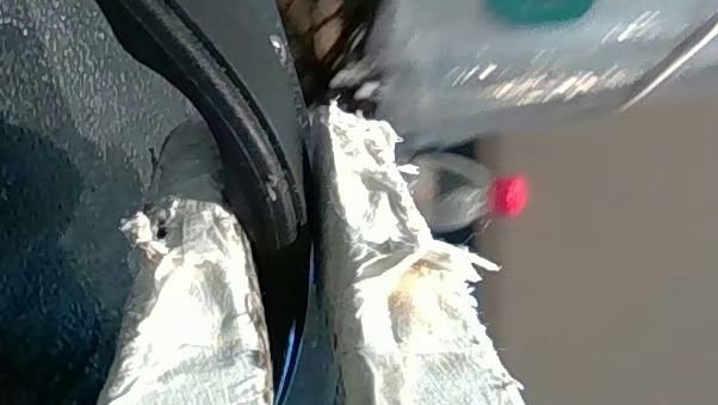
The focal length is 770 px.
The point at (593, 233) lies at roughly 80.9 cm from the camera.
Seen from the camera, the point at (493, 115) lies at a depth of 60.6 cm.
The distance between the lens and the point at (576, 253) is 82.0 cm.
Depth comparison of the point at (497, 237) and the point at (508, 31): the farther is the point at (497, 237).
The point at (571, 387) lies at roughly 84.6 cm from the camera.
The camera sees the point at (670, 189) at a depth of 76.8 cm.
